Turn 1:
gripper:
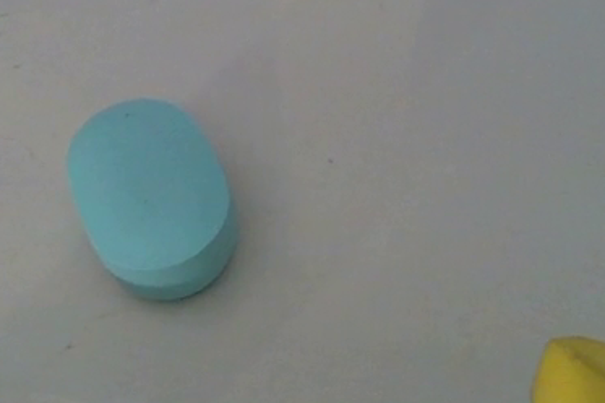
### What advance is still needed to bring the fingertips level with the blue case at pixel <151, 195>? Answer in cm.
7

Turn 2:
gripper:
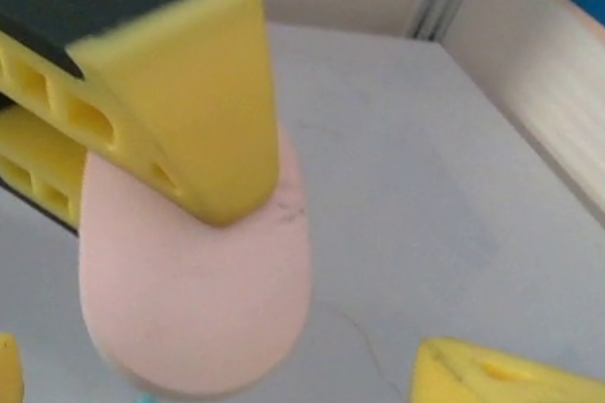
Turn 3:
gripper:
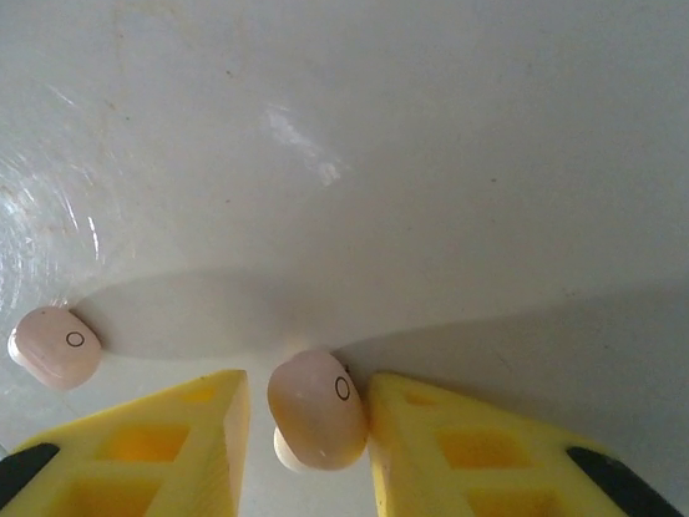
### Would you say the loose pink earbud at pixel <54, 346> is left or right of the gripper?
left

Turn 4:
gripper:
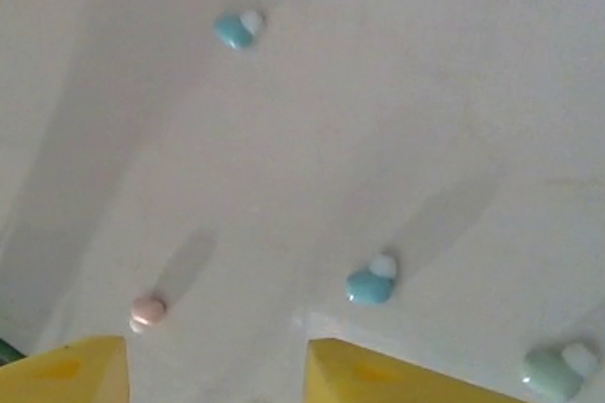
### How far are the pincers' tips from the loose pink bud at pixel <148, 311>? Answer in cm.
30

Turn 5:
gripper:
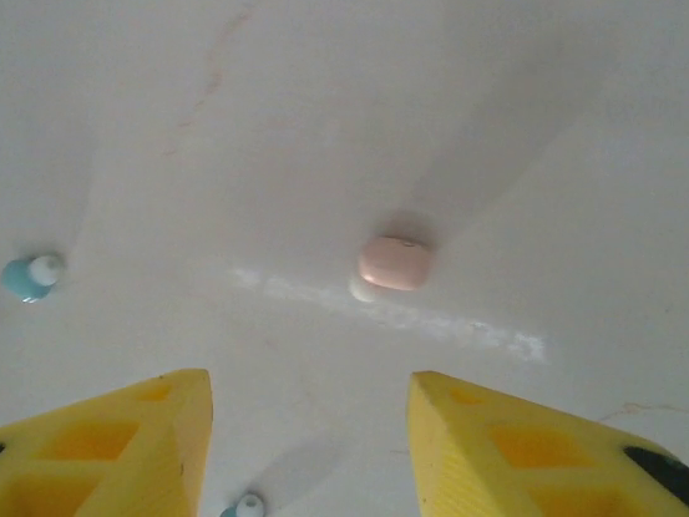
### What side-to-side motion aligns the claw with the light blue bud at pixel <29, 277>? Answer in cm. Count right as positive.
-12

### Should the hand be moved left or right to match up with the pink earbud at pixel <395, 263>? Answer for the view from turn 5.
right

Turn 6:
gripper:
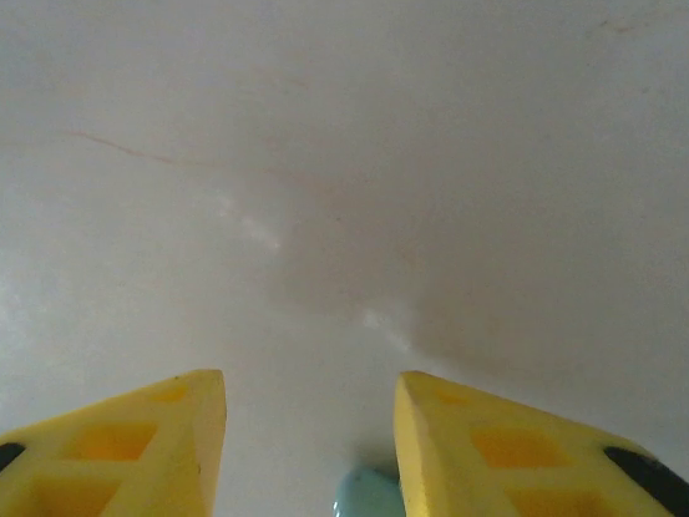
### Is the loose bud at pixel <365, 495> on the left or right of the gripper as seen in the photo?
right

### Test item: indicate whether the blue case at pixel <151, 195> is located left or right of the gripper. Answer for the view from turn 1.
left

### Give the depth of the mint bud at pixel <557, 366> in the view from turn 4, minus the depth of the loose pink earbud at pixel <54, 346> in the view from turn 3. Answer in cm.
14

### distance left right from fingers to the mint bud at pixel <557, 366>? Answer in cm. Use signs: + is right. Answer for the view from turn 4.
14

